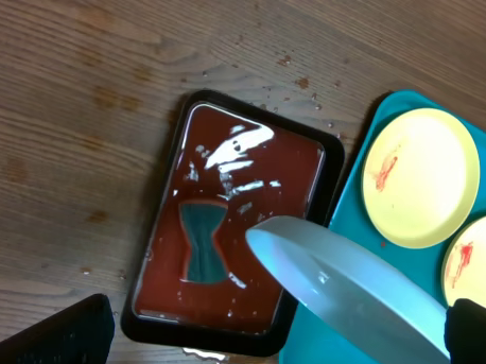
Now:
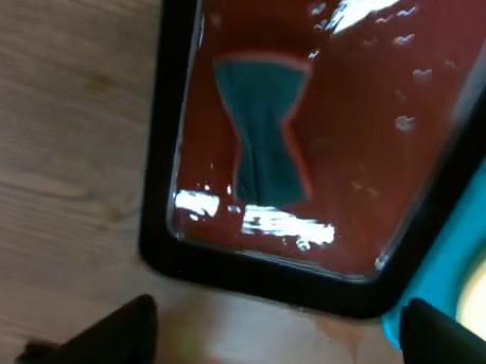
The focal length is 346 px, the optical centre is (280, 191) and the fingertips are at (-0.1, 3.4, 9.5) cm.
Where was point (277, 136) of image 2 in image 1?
[212, 241]
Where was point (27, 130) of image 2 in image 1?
[37, 247]
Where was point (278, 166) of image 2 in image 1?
[213, 257]
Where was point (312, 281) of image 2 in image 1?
[229, 335]
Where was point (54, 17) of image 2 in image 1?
[79, 180]
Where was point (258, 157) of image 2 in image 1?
[202, 254]
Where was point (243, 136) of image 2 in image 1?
[193, 243]
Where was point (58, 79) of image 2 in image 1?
[72, 214]
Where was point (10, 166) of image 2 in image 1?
[10, 275]
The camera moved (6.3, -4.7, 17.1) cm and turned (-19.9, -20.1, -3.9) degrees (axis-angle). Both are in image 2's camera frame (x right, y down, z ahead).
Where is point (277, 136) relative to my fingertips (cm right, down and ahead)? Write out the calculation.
In image 1: (212, 241)
Lens distortion: small
With the camera's turn undone = (212, 241) rotated by (19.9, 20.1, 3.9) degrees = (337, 118)
Disparity in x = 337 − 277 = 60 px
Pixels from centre = 337 − 280 = 57 px
Depth = (focal length × move right − pixels from centre × move ahead) / disparity = (346 × 6.3 − 57 × 17.1) / 60 = (2179.8 − 974.7) / 60 = 1205.1 / 60 = 20.1 cm
Right of the camera = (x − centre x) × depth / focal length = (277 − 280) × 20.1 / 346 = -0.2 cm
Down from the camera = (y − centre y) × depth / focal length = (136 − 191) × 20.1 / 346 = -3.2 cm
From the fingertips = (right, down, depth) − fingertips = (-0.2, -3.2, 20.1) − (-0.1, 3.4, 9.5) = (-0.1, -6.6, 10.6) cm
Between the fingers? no
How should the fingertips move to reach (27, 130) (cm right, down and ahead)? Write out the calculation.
In image 1: (37, 247)
Lens distortion: small
With the camera's turn undone = (37, 247) rotated by (19.9, 20.1, 3.9) degrees = (188, 115)
Disparity in x = 188 − 27 = 161 px
Pixels from centre = 188 − 280 = -92 px
Depth = (focal length × move right − pixels from centre × move ahead) / disparity = (346 × 6.3 − (-92) × 17.1) / 161 = (2179.8 − (-1573.2)) / 161 = 3753 / 161 = 23.3 cm
Right of the camera ≈ -17.3 cm
Down from the camera ≈ -4.2 cm
From the fingertips = (right, down, depth) − fingertips = (-17.3, -4.2, 23.3) − (-0.1, 3.4, 9.5) = (-17.2, -7.6, 13.8) cm
Between the fingers? no
